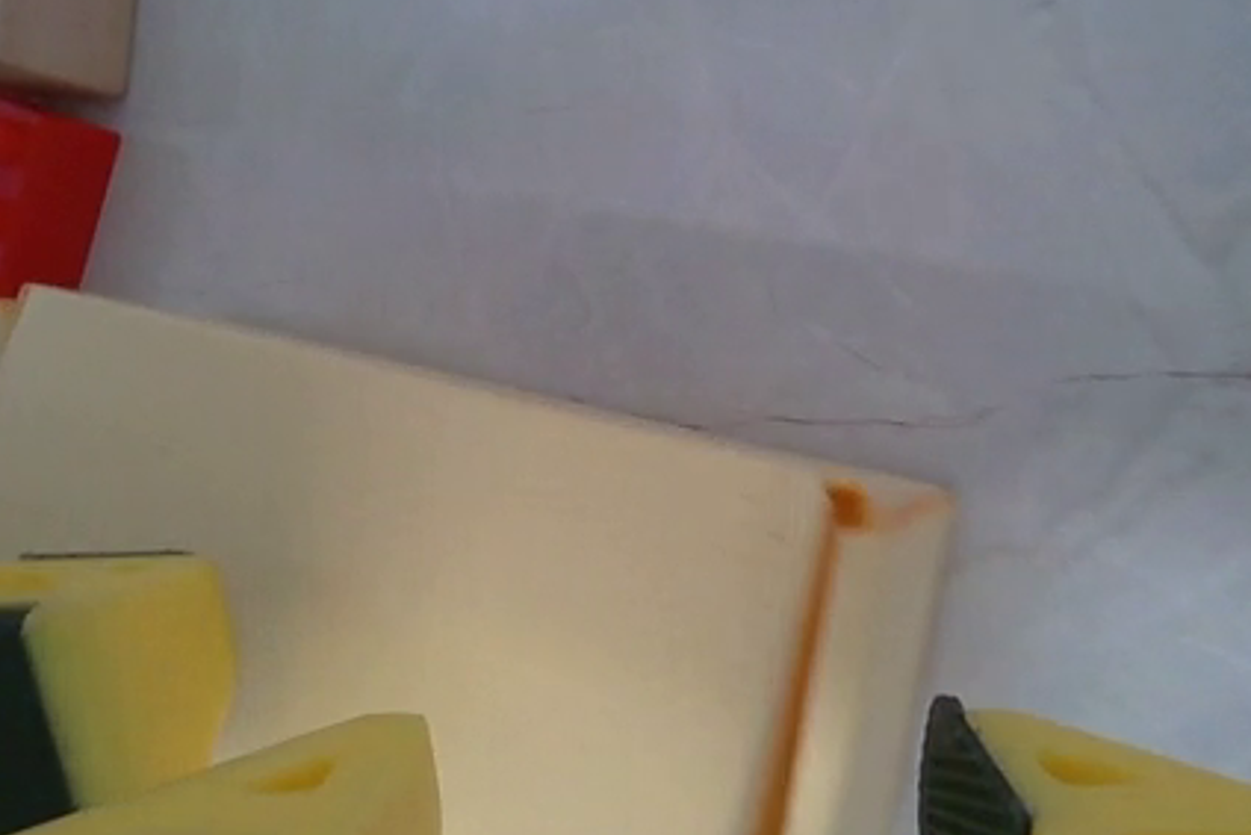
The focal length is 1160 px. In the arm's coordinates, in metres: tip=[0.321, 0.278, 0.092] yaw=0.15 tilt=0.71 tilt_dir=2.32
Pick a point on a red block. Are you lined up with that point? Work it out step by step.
Red block: pixel (7, 199)
Where the gripper would land if lowered straight down: (836, 684)
Error right in the picture ≈ -0.176 m
Error up in the picture ≈ 0.078 m
Picture right, in the arm's axes = (cos(yaw), sin(yaw)) = (cos(0.15), sin(0.15)) = (0.989, 0.149)
Picture up, in the arm's axes = (-sin(yaw), cos(yaw)) = (-0.149, 0.989)
Move = error right · picture right + error up · picture up = -0.176 · (0.989, 0.149) + 0.078 · (-0.149, 0.989) = (-0.186, 0.051) m
Target = tip + move = (0.321, 0.278) + (-0.186, 0.051) = (0.135, 0.329) m
Length of the move = √((-0.186)² + 0.051²) = 0.193 m
Lined up (within 0.02 m)? 0.193 ≥ 0.02, so no
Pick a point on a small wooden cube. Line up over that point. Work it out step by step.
Small wooden cube: pixel (19, 4)
Where the gripper would land if lowered straight down: (836, 684)
Error right in the picture ≈ -0.164 m
Error up in the picture ≈ 0.113 m
Picture right, in the arm's axes = (cos(yaw), sin(yaw)) = (cos(0.15), sin(0.15)) = (0.989, 0.149)
Picture up, in the arm's axes = (-sin(yaw), cos(yaw)) = (-0.149, 0.989)
Move = error right · picture right + error up · picture up = -0.164 · (0.989, 0.149) + 0.113 · (-0.149, 0.989) = (-0.179, 0.087) m
Target = tip + move = (0.321, 0.278) + (-0.179, 0.087) = (0.142, 0.365) m
Length of the move = √((-0.179)² + 0.087²) = 0.199 m
Lined up to begin with (within 0.02 m)? 0.199 ≥ 0.02, so no
